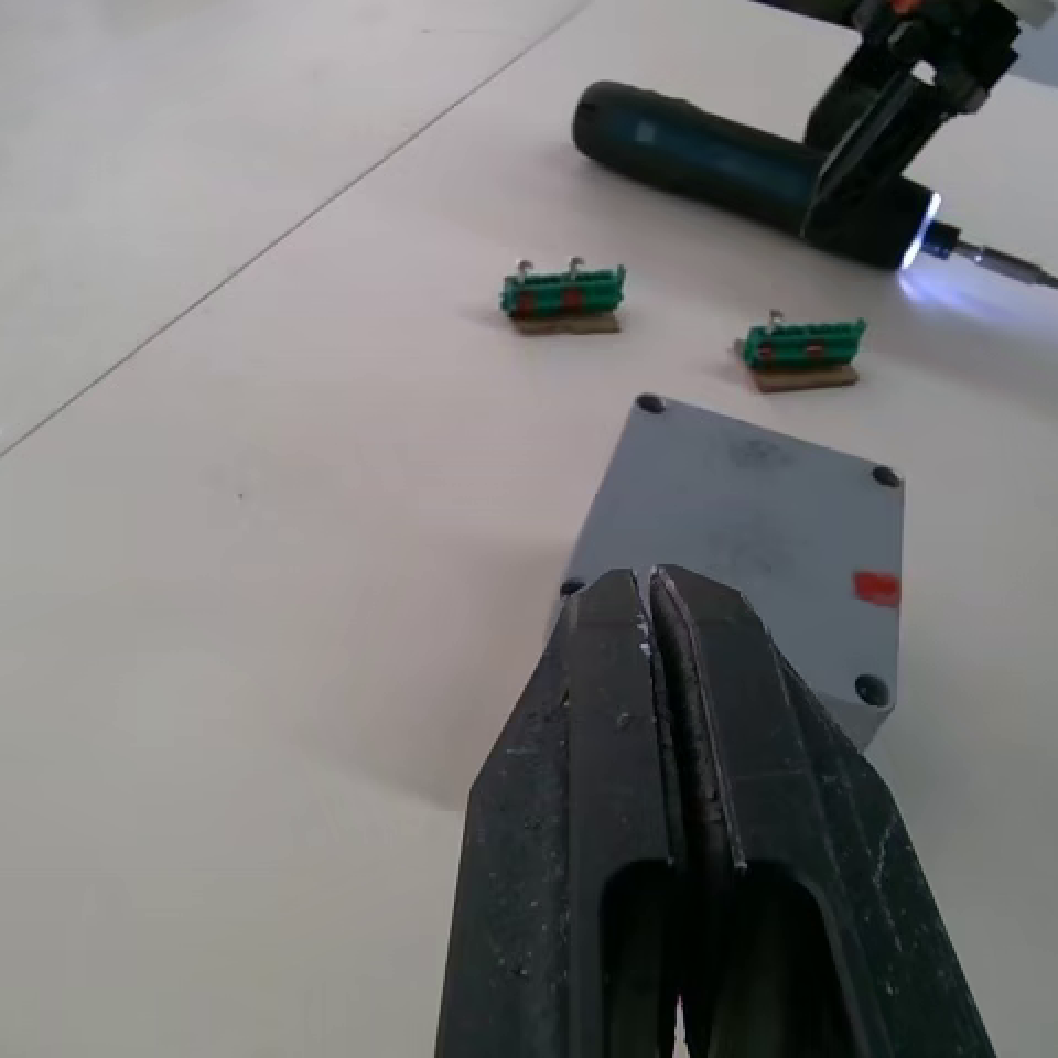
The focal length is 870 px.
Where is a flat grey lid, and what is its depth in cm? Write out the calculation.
Location: (759, 514)
Opposite edges: (598, 491), (899, 616)
Apparent size = √((899 - 598)² + (616 - 491)²) = 326 px
True size ≈ 7.2 cm
Depth = focal length × true size / apparent size = 870 × 7.2 / 326 = 19.2 cm
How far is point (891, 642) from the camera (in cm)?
18.3
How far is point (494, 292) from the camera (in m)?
0.35
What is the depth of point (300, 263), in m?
0.35
